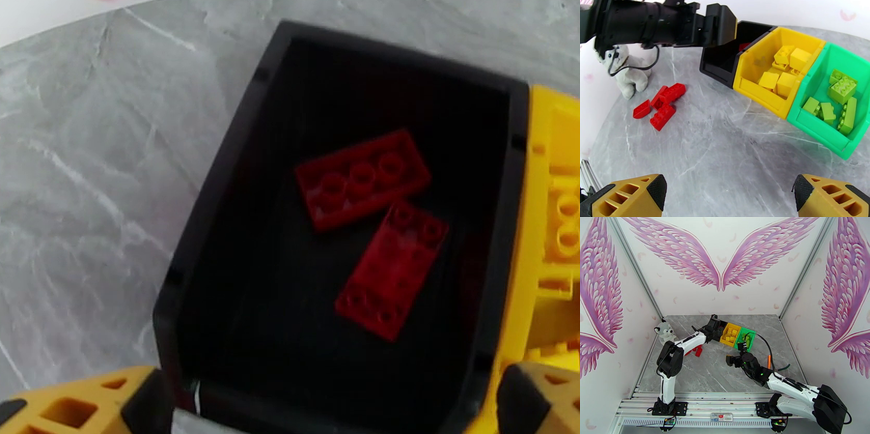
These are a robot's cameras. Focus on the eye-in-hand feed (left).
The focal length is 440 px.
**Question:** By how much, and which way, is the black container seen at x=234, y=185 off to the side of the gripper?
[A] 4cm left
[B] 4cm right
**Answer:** A

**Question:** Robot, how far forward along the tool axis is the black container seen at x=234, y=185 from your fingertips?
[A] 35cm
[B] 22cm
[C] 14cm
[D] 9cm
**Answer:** D

